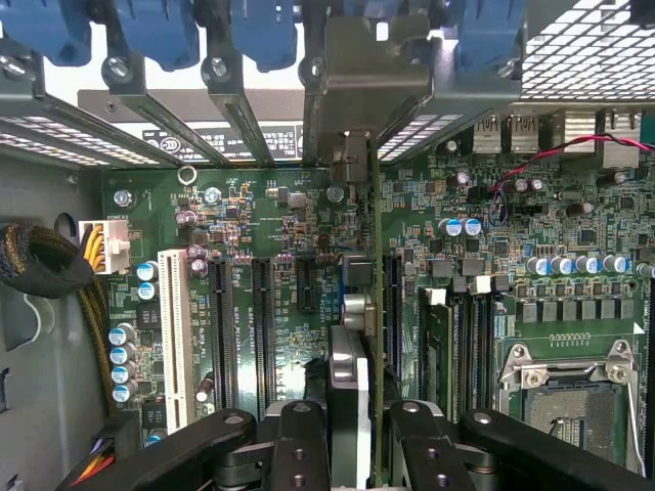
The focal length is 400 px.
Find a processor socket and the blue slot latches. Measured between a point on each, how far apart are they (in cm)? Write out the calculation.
Processor socket: at (562, 394), depth ~ 20.6 cm
Blue slot latches: at (265, 31), depth ~ 7.3 cm
Gap in the image plane ~ 17.6 cm
Depth gap = 20.6 - 7.3 = 13.3 cm
Straight-line distance = sqrt(gap in the image plane**2 + depth gap**2) = sqrt(17.6**2 + 13.3**2) = 22.1 cm
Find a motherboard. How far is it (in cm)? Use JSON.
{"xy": [276, 204], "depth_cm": 19.3}
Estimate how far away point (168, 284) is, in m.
0.18
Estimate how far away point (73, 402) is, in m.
0.17
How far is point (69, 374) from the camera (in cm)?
17.0
